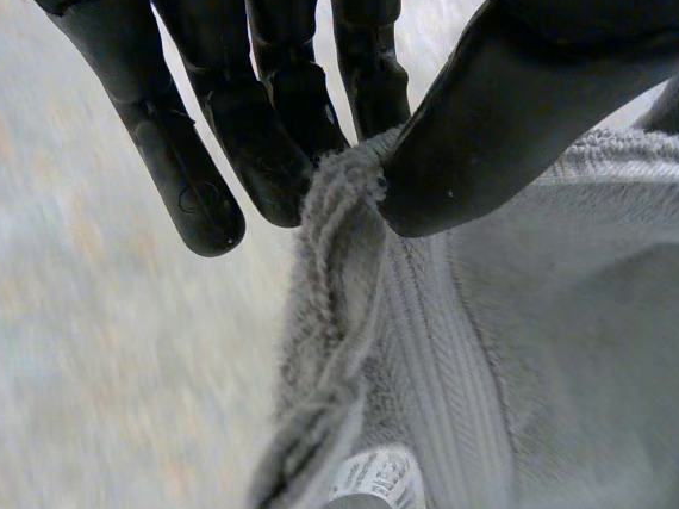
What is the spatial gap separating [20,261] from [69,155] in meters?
0.13

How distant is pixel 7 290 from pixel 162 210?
180 millimetres

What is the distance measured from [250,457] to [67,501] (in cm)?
19.2

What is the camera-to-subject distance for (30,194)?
524mm

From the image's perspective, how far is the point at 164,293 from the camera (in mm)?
552

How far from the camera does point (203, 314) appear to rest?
562 mm

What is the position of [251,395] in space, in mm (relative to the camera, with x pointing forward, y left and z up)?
(567, 105, -169)

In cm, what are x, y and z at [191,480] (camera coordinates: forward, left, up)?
(53.5, 16.8, -25.7)

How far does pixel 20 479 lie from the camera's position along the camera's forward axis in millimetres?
488

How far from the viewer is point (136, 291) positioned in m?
0.54

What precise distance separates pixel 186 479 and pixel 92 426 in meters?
0.12

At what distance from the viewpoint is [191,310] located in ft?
1.83

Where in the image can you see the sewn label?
(377, 480)

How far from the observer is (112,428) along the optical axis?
1.701 ft

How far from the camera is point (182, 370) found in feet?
1.80
